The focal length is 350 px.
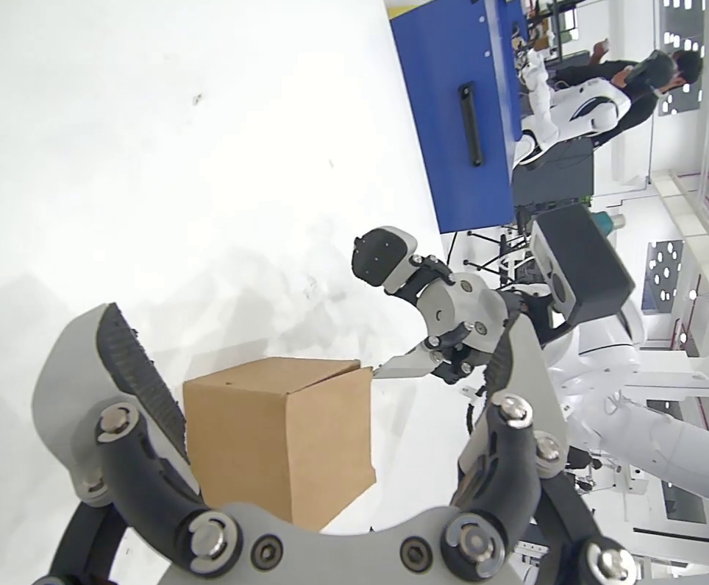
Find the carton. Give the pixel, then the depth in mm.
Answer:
(279, 427), 165 mm

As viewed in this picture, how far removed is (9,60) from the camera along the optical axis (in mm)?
138

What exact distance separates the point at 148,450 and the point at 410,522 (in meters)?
0.06

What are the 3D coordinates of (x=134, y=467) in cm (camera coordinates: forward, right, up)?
(6.4, -4.3, -3.4)

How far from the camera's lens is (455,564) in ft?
0.17

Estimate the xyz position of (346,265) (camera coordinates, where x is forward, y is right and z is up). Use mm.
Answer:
(380, -8, 29)

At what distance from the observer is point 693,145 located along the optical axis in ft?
18.14

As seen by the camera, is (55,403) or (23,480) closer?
(55,403)

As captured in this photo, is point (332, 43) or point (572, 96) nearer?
point (332, 43)

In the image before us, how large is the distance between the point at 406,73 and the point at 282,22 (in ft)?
1.26

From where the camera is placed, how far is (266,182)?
11.03 inches

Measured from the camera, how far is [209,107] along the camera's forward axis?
0.23 meters

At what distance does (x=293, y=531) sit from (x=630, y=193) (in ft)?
25.22

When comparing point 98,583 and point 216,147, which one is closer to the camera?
point 98,583

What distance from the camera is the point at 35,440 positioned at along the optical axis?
138 mm

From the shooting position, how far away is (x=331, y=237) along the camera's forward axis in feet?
1.17

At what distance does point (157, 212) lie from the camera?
0.20 meters

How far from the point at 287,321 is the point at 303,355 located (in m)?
0.04
